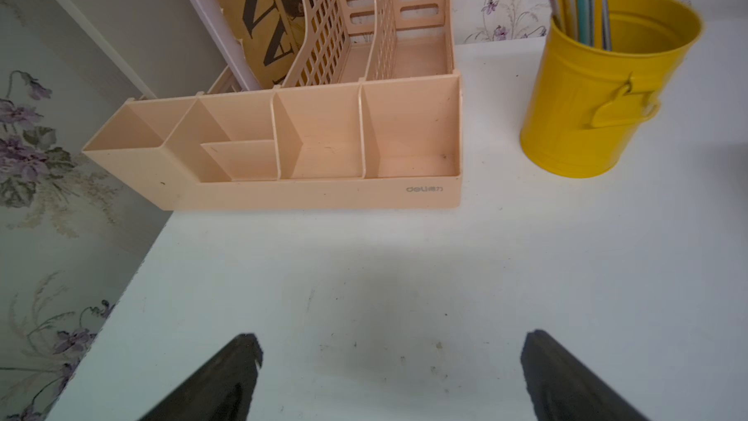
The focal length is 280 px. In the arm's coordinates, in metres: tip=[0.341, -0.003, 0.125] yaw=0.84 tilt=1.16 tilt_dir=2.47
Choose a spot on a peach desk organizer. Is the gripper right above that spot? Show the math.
Peach desk organizer: at (348, 137)
Where the gripper would land: (417, 387)
Gap right in the image ≈ -0.053 m
Gap up in the image ≈ 0.191 m
Image right, in the arm's axes = (cos(yaw), sin(yaw)) = (cos(0.84), sin(0.84)) = (0.667, 0.745)
Image up, in the arm's axes = (-sin(yaw), cos(yaw)) = (-0.745, 0.667)
Move = gap right * image right + gap up * image up = -0.053 * (0.667, 0.745) + 0.191 * (-0.745, 0.667) = (-0.178, 0.088) m
Target = tip + move = (0.341, -0.003) + (-0.178, 0.088) = (0.163, 0.085) m
Length of the move = sqrt((-0.178)^2 + 0.088^2) = 0.199 m
Lined up (within 0.02 m)? 0.199 >= 0.02, so no
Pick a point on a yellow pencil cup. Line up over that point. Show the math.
Yellow pencil cup: at (596, 89)
Where the gripper would land: (417, 387)
Gap right in the image ≈ 0.145 m
Gap up in the image ≈ 0.154 m
Image right, in the arm's axes = (cos(yaw), sin(yaw)) = (cos(0.84), sin(0.84)) = (0.667, 0.745)
Image up, in the arm's axes = (-sin(yaw), cos(yaw)) = (-0.745, 0.667)
Move = gap right * image right + gap up * image up = 0.145 * (0.667, 0.745) + 0.154 * (-0.745, 0.667) = (-0.018, 0.211) m
Target = tip + move = (0.341, -0.003) + (-0.018, 0.211) = (0.323, 0.208) m
Length of the move = sqrt((-0.018)^2 + 0.211^2) = 0.212 m
Lined up already (within 0.02 m)? 0.212 >= 0.02, so no
